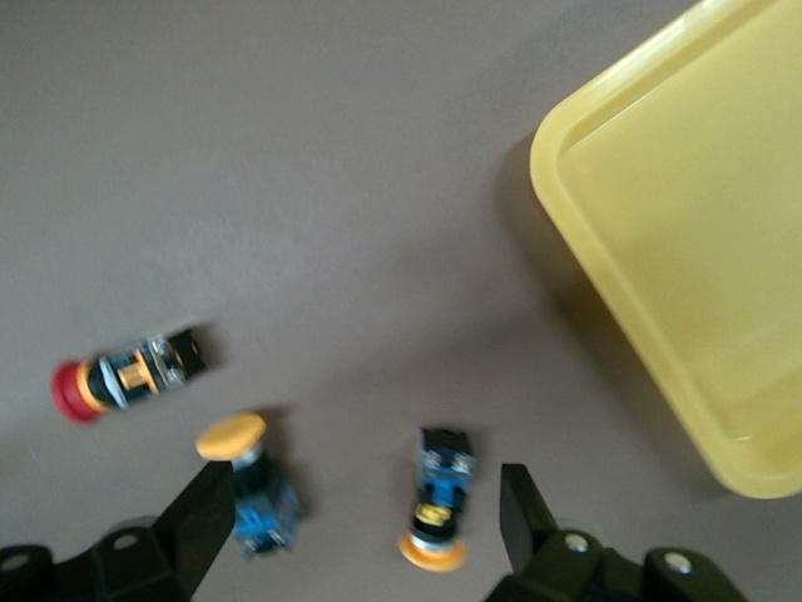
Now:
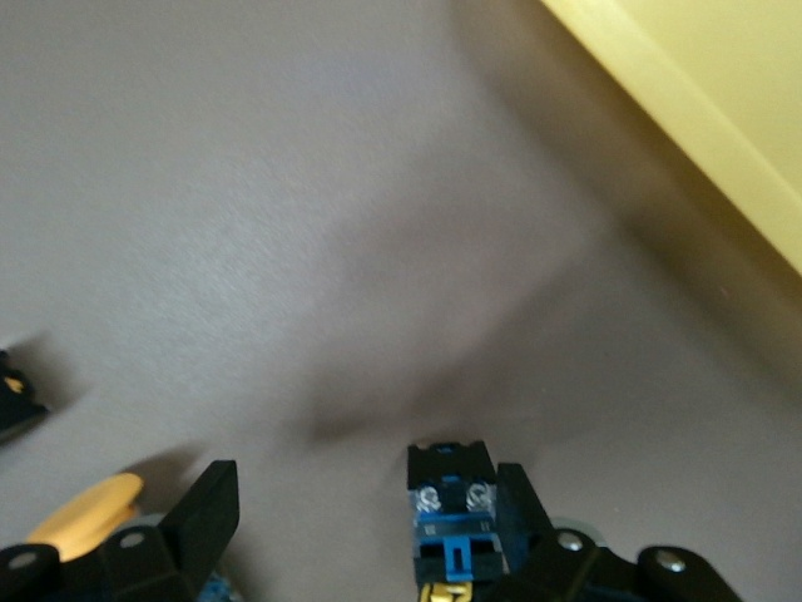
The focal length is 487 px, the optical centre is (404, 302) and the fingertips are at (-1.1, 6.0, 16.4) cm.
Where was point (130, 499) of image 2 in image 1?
[258, 433]
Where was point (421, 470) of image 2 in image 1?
[431, 442]
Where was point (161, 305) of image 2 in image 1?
[289, 314]
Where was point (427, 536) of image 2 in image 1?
[430, 478]
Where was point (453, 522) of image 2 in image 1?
[444, 472]
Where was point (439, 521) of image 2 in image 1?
[437, 470]
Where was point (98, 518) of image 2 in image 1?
[241, 441]
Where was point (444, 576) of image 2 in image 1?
[432, 500]
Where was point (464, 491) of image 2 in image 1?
[452, 456]
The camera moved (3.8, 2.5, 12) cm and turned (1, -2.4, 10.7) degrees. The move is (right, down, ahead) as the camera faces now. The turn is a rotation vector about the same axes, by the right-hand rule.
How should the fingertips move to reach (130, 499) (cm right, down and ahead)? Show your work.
Match in image 1: (258, 433)
Lens distortion: small
Without the rotation = (258, 433) rotated by (-1, 2.4, -10.7) degrees = (307, 464)
Parallax in x = 307 − 130 = 177 px
Pixels from centre = 307 − 404 = -97 px
Depth = (focal length × move right − pixels from centre × move ahead) ÷ parallax = (487 × 3.8 − (-97) × 12) ÷ 177 = (1850.6 − (-1164)) ÷ 177 = 3014.6 ÷ 177 = 17.0 cm
Right of the camera ≈ -9.7 cm
Down from the camera ≈ 7.0 cm
Offset = (right, down, depth) − fingertips = (-9.7, 7.0, 17.0) − (-1.1, 6.0, 16.4) = (-8.6, 1.0, 0.6) cm
Between the fingers? no
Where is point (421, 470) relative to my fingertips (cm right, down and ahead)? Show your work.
Match in image 1: (431, 442)
Lens distortion: small
Without the rotation = (431, 442) rotated by (-1, 2.4, -10.7) degrees = (478, 442)
Parallax in x = 478 − 421 = 57 px
Pixels from centre = 478 − 404 = 74 px
Depth = (focal length × move right − pixels from centre × move ahead) ÷ parallax = (487 × 3.8 − 74 × 12) ÷ 57 = (1850.6 − 888) ÷ 57 = 962.6 ÷ 57 = 16.9 cm
Right of the camera = (x − centre x) × depth ÷ focal length = (421 − 404) × 16.9 ÷ 487 = 0.6 cm
Down from the camera = (y − centre y) × depth ÷ focal length = (470 − 302) × 16.9 ÷ 487 = 5.8 cm
Offset = (right, down, depth) − fingertips = (0.6, 5.8, 16.9) − (-1.1, 6.0, 16.4) = (1.7, -0.2, 0.5) cm
Between the fingers? maybe
